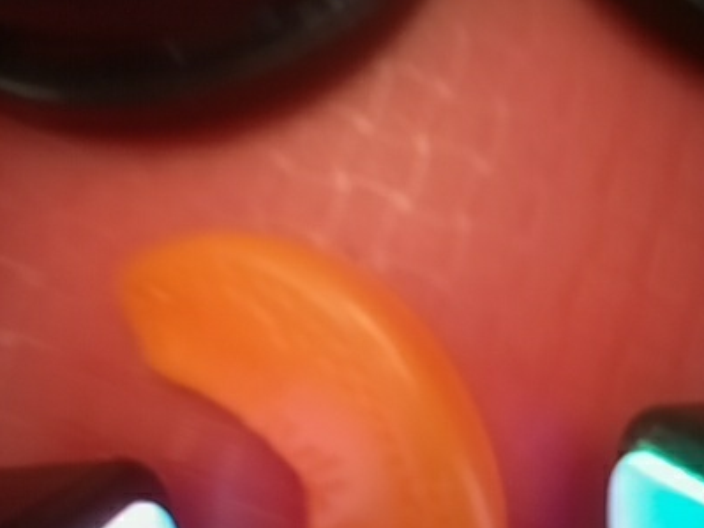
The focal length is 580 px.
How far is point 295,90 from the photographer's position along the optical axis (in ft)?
0.262

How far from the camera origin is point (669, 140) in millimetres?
76

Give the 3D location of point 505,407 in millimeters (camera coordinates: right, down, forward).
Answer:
(19, 18, 72)

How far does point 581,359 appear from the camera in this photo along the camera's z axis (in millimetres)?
73

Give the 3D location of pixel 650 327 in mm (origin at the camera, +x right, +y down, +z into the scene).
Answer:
(39, 8, 73)

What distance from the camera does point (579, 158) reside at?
0.251 feet

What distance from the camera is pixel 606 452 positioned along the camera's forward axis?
7.1cm

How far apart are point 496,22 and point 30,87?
2.41 inches

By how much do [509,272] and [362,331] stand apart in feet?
0.080

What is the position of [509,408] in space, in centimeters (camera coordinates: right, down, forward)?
(2.0, 1.8, 7.2)

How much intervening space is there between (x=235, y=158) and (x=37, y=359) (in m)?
0.036

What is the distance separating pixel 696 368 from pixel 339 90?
0.198 ft

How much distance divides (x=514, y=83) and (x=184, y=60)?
43 millimetres

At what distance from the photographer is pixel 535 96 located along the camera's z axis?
3.08 inches

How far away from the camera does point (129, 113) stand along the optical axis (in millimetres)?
81

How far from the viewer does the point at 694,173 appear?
0.076 meters

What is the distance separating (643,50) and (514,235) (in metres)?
0.033

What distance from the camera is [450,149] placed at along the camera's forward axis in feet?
0.255
